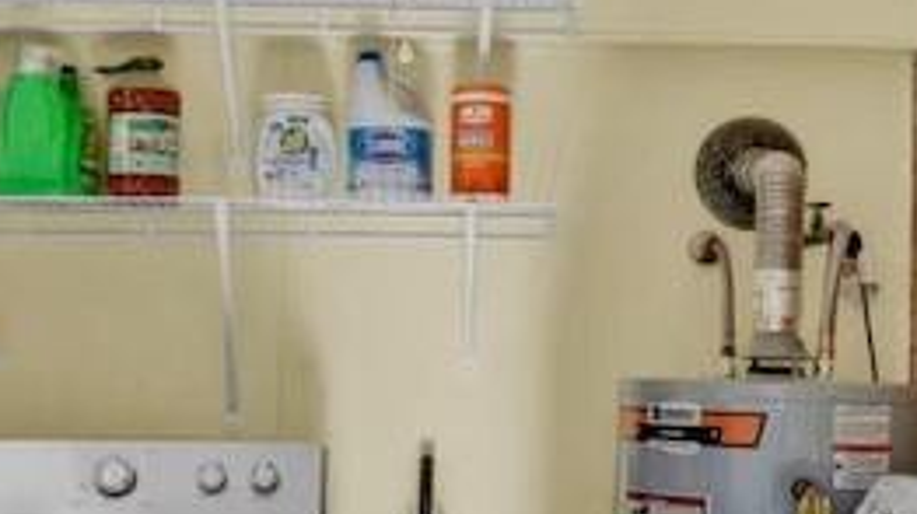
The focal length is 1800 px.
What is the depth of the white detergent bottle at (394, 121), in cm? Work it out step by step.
Edges: (382, 43), (382, 201)
Real span ≈ 27.6 cm
Apparent span = 201 - 43 = 158 px
Depth = focal length · real span / apparent span = 1800 · 27.6 / 158 = 314.4 cm
